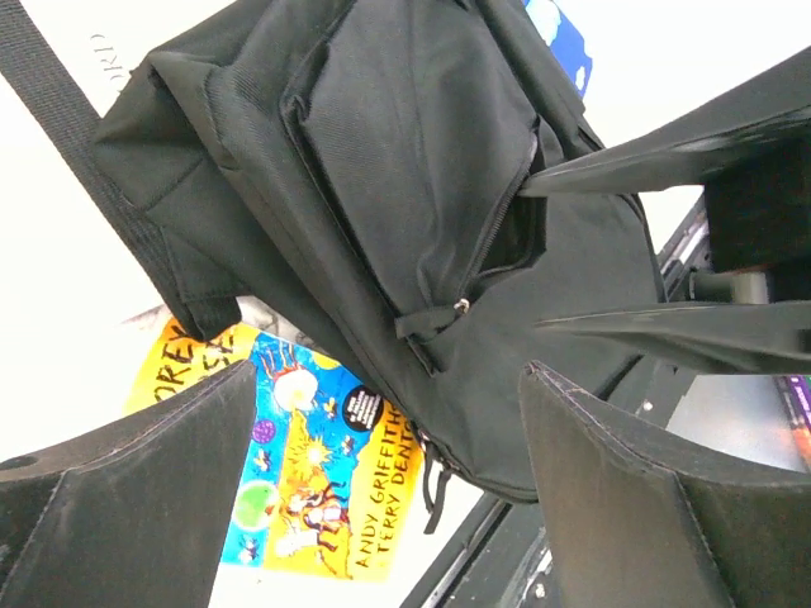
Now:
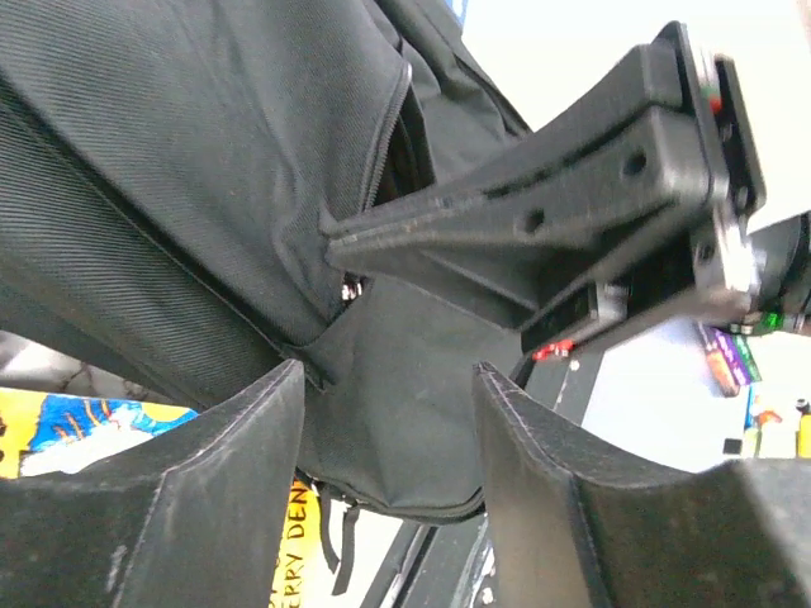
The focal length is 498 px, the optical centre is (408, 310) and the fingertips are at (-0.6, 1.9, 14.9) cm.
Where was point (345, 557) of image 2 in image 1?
[436, 506]
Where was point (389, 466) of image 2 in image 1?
[478, 445]
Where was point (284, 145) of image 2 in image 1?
[436, 200]
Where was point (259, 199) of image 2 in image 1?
[414, 236]
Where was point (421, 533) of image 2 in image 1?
[494, 512]
